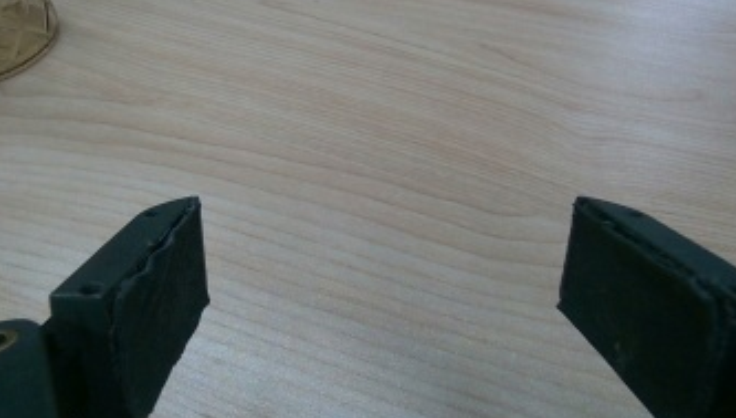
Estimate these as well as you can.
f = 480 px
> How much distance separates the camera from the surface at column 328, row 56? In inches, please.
about 8.7 inches
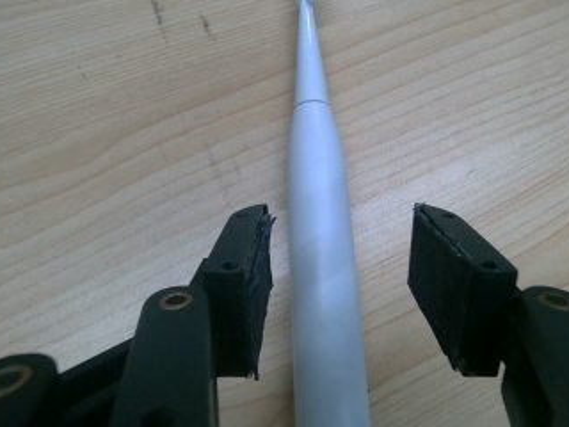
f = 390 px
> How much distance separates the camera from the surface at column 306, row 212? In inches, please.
about 5.8 inches
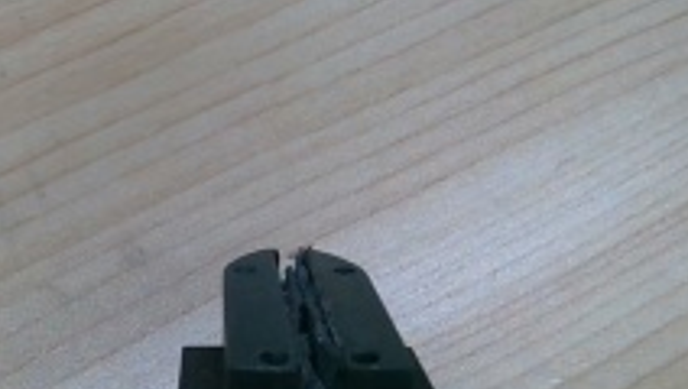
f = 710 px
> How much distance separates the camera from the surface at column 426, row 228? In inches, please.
about 5.5 inches
